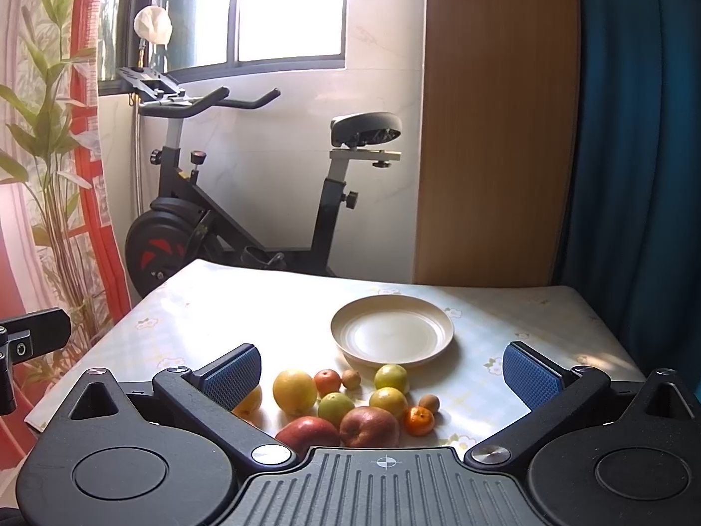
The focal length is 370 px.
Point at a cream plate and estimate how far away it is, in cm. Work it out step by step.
Location: (380, 329)
Opposite edges: (331, 330), (453, 330)
Apparent size = 453 - 331 = 122 px
Real size ≈ 19.6 cm
Depth = focal length · real size / apparent size = 370 · 19.6 / 122 = 59.4 cm
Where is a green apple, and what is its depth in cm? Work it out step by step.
Location: (392, 374)
Opposite edges: (375, 375), (408, 380)
Apparent size = √((408 - 375)² + (380 - 375)²) = 33 px
Real size ≈ 4.2 cm
Depth = focal length · real size / apparent size = 370 · 4.2 / 33 = 47.1 cm
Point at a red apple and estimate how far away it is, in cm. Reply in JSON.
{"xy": [367, 425], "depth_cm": 35.7}
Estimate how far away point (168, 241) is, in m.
1.16
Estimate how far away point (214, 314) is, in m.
0.64
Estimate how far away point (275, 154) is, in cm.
134.1
